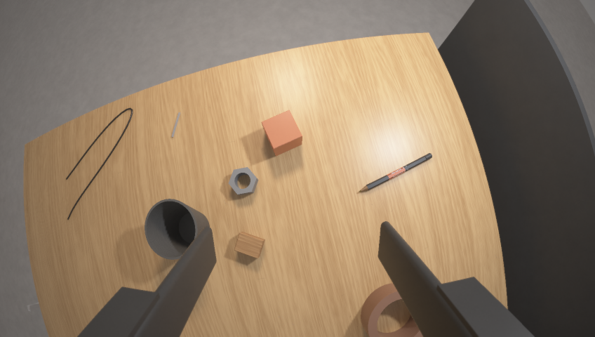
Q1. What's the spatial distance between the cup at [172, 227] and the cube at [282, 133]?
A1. approximately 22.6 cm

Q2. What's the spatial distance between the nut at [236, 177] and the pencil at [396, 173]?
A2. approximately 25.4 cm

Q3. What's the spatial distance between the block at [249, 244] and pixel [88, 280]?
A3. approximately 35.5 cm

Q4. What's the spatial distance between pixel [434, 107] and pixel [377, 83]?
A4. approximately 11.7 cm

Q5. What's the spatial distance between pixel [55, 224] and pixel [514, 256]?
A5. approximately 99.8 cm

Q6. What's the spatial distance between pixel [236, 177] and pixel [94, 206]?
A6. approximately 30.0 cm

